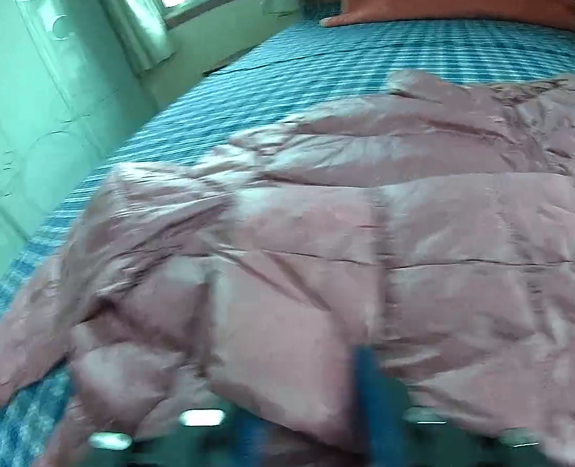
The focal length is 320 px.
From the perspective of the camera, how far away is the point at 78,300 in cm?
19.4

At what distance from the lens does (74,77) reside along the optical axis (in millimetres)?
1546

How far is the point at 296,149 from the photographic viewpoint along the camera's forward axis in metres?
0.241

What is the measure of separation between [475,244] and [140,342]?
16.8 cm

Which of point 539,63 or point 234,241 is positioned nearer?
point 234,241

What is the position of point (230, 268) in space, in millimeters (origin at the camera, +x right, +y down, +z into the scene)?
(-27, 16, 151)

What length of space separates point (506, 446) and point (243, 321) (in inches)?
4.14

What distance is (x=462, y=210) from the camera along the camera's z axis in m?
0.145

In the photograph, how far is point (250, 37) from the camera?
5.318 ft

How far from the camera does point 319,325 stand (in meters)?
0.119

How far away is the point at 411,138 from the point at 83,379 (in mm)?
253

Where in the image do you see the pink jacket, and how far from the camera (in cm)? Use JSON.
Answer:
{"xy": [415, 251], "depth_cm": 13.7}

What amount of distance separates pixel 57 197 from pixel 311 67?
1.744 m

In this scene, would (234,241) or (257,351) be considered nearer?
(257,351)

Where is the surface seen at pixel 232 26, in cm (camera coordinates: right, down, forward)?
(-34.8, -123.5, 160.6)

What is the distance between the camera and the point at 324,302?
12.7cm

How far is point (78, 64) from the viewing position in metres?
1.553

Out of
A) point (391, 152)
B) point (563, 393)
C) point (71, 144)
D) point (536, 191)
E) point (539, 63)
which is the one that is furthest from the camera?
point (71, 144)
